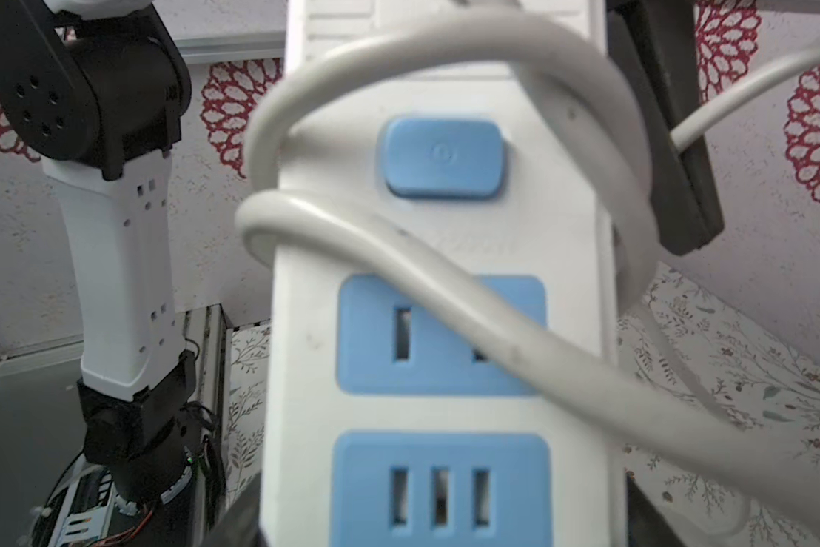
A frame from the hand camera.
So if the power strip at [445, 497] were to go to where the blue button at [440, 158] is, what's that move in the camera's left/right, up/down and forward/back? Answer: 0.001 m left / 0.049 m up / 0.006 m forward
Is the blue button less wide than 0.03 m? Answer yes or no. Answer: Yes
